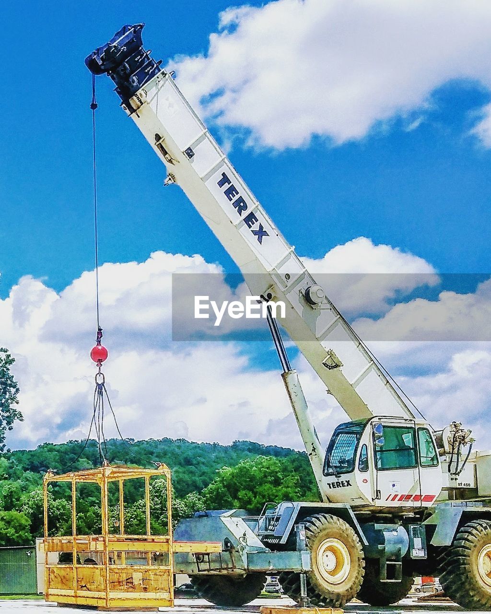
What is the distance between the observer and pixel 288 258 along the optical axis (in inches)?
681

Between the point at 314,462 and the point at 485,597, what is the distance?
12.2 feet

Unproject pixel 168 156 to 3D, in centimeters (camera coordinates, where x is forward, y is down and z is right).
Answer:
(1719, -280, -143)

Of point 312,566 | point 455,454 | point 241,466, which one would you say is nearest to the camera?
point 312,566

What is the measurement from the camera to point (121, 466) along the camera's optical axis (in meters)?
14.4

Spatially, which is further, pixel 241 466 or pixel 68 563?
pixel 241 466

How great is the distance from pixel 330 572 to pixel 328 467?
6.80 feet

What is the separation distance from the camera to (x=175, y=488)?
4759cm

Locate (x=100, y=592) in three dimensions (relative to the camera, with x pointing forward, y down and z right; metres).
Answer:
(13.55, 4.18, -2.12)

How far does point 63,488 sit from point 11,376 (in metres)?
14.6

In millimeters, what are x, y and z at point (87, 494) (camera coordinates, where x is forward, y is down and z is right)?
(46938, 9521, -8037)

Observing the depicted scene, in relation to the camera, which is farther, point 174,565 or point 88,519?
point 88,519

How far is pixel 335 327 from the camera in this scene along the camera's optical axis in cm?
1741

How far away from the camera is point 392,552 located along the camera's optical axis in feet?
51.1

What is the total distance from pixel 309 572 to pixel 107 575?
3100 mm

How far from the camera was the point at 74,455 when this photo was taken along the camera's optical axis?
5119cm

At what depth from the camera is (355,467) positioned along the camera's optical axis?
1548 centimetres

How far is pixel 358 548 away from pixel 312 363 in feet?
12.6

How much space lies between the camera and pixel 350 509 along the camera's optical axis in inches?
605

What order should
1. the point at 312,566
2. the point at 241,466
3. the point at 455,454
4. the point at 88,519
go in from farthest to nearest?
the point at 241,466
the point at 88,519
the point at 455,454
the point at 312,566

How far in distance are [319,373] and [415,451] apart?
2436 mm

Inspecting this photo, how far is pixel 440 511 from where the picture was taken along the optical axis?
53.6 feet
